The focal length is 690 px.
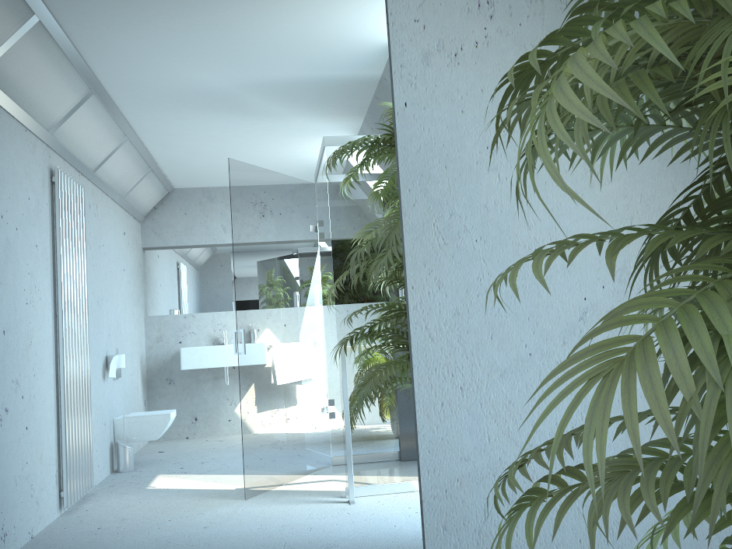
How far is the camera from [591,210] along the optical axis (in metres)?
0.59

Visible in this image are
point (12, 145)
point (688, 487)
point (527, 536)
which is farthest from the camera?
point (12, 145)

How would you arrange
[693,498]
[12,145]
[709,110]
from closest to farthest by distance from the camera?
1. [709,110]
2. [693,498]
3. [12,145]

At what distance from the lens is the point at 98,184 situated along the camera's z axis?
174 cm

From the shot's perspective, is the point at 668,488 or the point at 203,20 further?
the point at 203,20

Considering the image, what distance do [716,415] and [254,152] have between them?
142 centimetres

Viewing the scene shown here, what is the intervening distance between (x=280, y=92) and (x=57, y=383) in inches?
36.5

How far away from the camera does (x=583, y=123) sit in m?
0.72

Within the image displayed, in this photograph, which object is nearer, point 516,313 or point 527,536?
point 527,536

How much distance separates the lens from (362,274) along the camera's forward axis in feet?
5.93

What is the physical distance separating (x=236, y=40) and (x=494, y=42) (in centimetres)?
70

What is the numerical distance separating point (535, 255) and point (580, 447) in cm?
113

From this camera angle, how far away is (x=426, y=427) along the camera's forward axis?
1775 mm

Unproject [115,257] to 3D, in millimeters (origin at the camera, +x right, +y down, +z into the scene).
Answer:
(-628, -44, 1730)

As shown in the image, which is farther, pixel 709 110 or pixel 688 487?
pixel 709 110

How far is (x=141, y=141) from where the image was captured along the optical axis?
176 centimetres

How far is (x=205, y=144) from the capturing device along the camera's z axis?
1.78m

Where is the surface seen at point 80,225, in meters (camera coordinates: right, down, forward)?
(-0.71, -0.12, 1.73)

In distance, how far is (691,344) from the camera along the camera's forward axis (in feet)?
1.87

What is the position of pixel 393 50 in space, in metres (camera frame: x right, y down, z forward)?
(0.07, -0.60, 1.85)

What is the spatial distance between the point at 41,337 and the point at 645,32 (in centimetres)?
154

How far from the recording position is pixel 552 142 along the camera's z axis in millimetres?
1026

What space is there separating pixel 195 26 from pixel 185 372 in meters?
0.90
